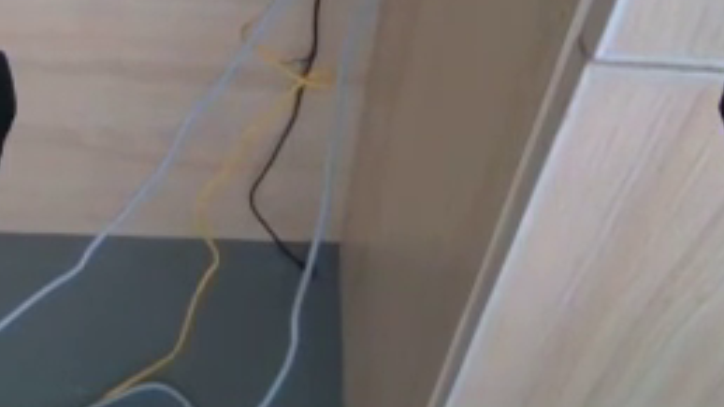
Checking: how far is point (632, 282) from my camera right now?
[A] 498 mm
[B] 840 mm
[A] 498 mm
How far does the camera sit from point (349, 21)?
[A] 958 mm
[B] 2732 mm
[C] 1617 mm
[A] 958 mm
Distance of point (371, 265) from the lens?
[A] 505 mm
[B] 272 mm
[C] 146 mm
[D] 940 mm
[D] 940 mm
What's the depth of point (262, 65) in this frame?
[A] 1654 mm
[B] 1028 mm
[B] 1028 mm
